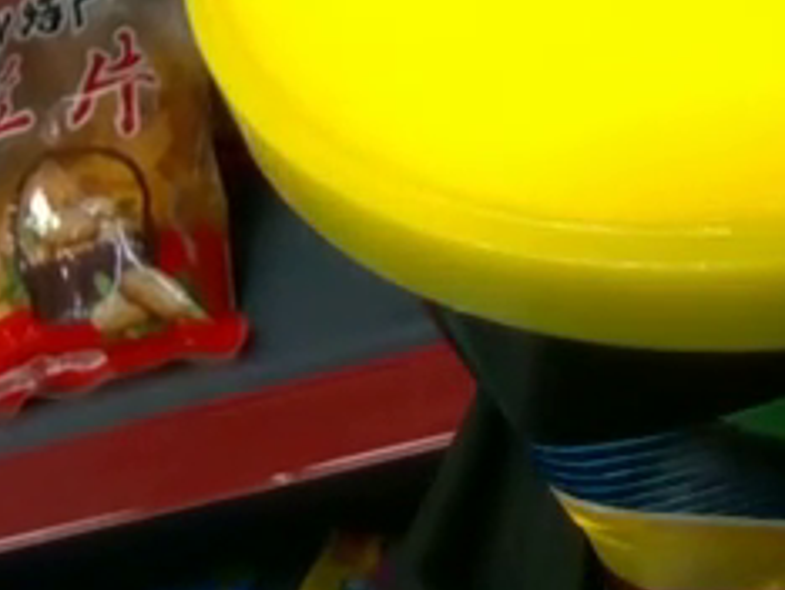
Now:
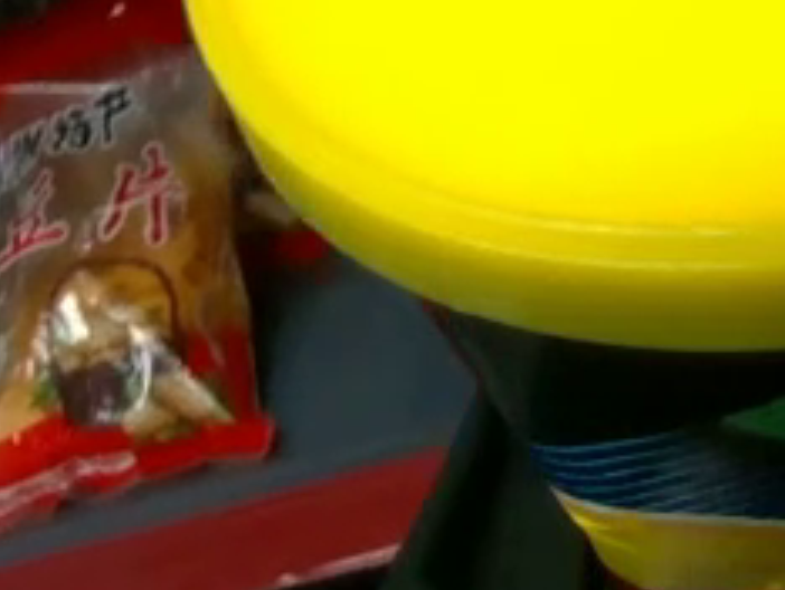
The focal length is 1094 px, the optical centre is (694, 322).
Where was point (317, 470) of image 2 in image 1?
[292, 369]
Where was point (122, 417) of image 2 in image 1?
[92, 313]
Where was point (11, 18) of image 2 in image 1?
out of view
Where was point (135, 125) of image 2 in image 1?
[107, 10]
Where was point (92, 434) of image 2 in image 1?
[61, 330]
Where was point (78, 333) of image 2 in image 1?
[47, 225]
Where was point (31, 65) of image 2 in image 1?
out of view
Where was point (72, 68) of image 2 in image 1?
out of view
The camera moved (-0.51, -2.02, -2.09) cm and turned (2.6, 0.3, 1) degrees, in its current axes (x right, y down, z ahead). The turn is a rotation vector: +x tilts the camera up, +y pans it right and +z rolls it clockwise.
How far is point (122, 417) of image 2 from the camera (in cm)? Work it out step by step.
Match in image 1: (92, 313)
Lens distortion: small
With the camera's turn undone = (92, 313) rotated by (-2.6, -0.3, -1) degrees = (84, 373)
Shift in y = 373 - 417 = -44 px
Pixels from centre = 373 - 322 = 51 px
Depth = (focal length * move down - pixels from centre * move ahead) / shift = (1094 * (-2.02) - 51 * (-2.09)) / (-44) = (-2209.88 - (-106.59)) / (-44) = -2103.29 / (-44) = 47.8 cm
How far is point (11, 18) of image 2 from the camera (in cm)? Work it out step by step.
Match in image 1: out of view, so can't triangulate
Estimated depth: about 56.5 cm
